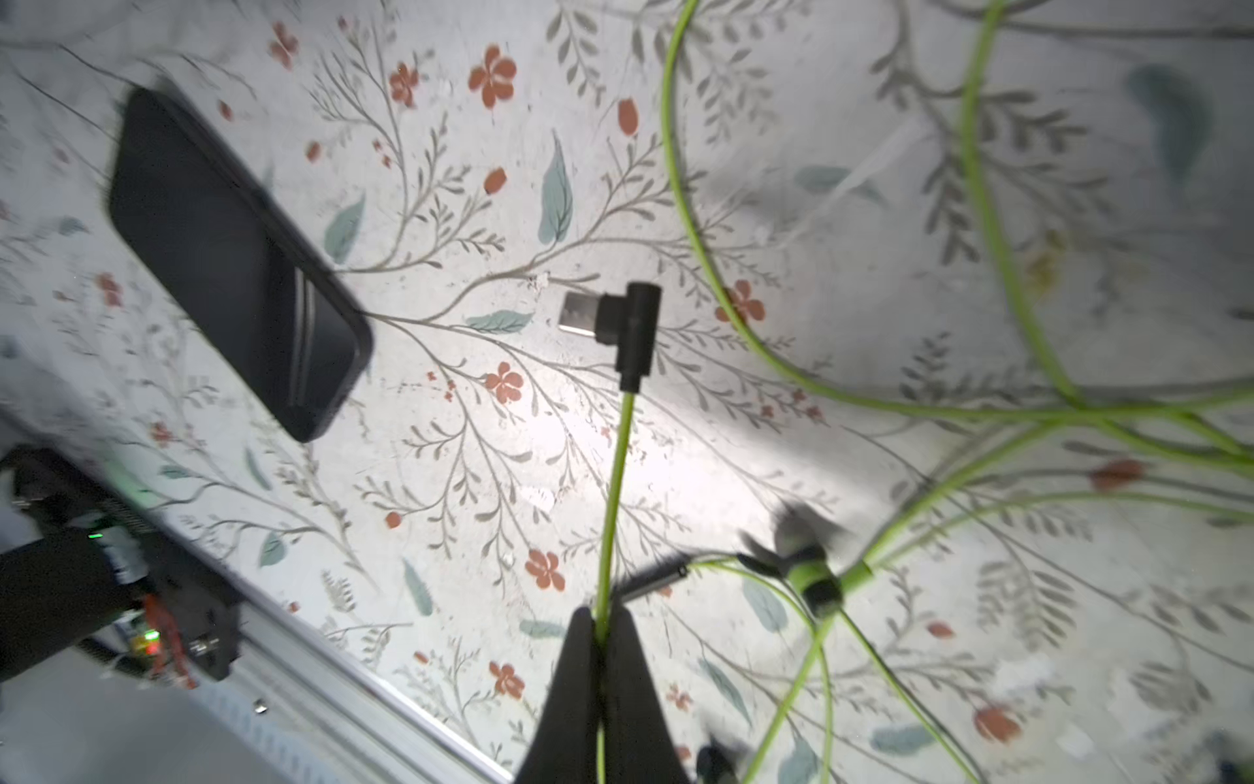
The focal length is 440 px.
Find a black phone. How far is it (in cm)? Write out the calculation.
Location: (198, 219)
Edge pixels: (122, 129), (346, 395)
Span in pixels = √((346 - 122)² + (395 - 129)²) = 348 px
Actual span ≈ 14.9 cm
Depth = focal length × actual span / span in pixels = 440 × 14.9 / 348 = 18.8 cm
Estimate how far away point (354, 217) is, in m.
0.172
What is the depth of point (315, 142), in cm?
17.0
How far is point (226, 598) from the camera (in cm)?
25.7
